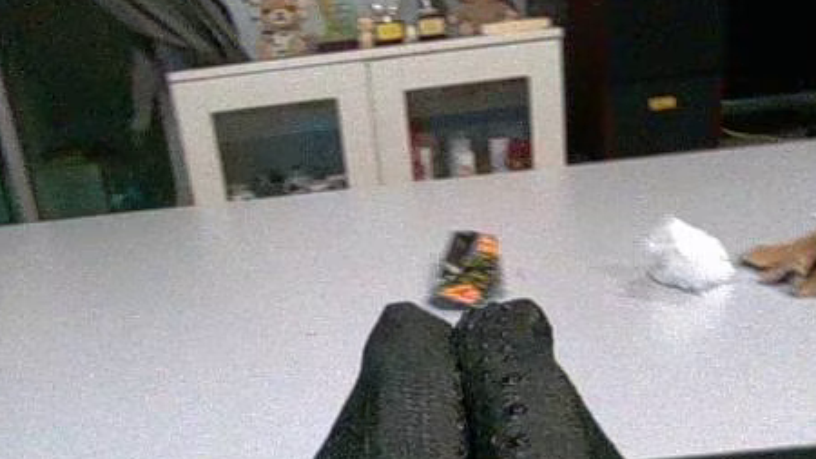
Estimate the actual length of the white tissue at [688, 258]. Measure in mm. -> About 69 millimeters
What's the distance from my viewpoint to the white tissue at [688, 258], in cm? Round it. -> About 54 centimeters
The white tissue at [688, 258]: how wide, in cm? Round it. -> About 4 centimeters
